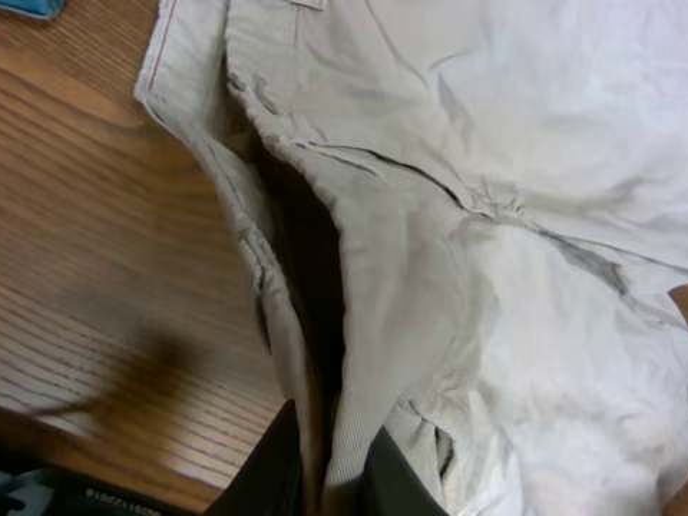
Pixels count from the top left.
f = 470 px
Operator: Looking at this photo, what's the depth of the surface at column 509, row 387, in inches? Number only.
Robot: 13.3
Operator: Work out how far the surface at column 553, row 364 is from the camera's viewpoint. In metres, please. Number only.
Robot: 0.349
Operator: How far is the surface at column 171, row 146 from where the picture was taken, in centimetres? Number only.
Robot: 26.9
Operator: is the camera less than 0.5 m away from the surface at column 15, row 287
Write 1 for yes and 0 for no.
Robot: 1
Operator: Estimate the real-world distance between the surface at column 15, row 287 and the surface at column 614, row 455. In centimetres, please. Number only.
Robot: 43.8
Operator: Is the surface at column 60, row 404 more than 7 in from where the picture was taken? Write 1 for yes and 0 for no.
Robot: 1
